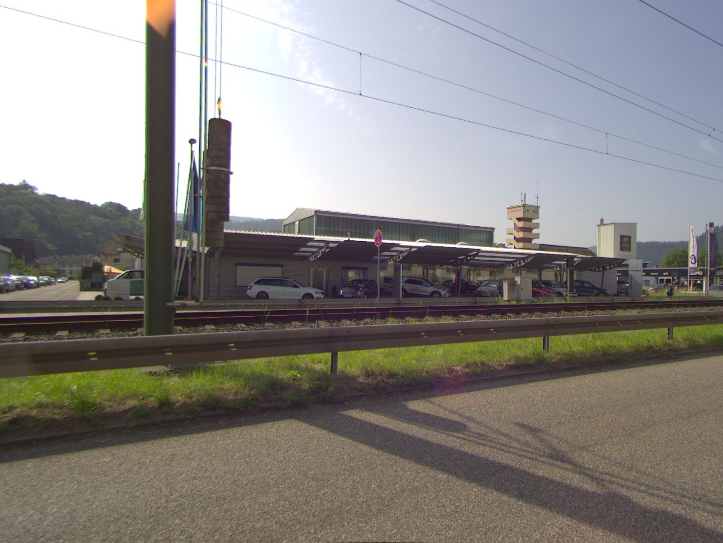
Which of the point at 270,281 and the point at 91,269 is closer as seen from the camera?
the point at 270,281

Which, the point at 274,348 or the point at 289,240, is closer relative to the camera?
the point at 274,348

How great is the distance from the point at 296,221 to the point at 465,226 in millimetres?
20625

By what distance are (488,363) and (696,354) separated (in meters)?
4.72

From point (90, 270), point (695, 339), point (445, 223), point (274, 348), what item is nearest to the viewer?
point (274, 348)

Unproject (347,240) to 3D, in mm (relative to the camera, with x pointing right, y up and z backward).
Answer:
(-907, 1868, -28495)

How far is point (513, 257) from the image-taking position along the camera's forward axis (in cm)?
3728

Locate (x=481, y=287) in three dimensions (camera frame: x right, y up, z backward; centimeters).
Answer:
(928, -118, -3410)

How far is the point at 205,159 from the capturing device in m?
7.01

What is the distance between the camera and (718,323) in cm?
1199

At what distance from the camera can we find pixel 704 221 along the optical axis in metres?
53.0

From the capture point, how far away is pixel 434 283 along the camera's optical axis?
3166 centimetres

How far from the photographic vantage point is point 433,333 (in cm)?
640

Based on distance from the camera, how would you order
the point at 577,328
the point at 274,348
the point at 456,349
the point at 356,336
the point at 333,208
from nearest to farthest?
the point at 274,348, the point at 356,336, the point at 456,349, the point at 577,328, the point at 333,208

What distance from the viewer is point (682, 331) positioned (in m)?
9.60

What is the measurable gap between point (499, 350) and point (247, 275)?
24.1m

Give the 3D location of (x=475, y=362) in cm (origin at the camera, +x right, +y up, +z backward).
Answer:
(168, -129, -649)

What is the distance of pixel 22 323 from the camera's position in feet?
26.9

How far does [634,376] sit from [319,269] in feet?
87.1

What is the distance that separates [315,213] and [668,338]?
38849 mm

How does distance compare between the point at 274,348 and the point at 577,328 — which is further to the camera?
the point at 577,328

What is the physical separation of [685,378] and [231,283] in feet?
86.0

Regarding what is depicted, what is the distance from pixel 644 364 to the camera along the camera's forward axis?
729 centimetres
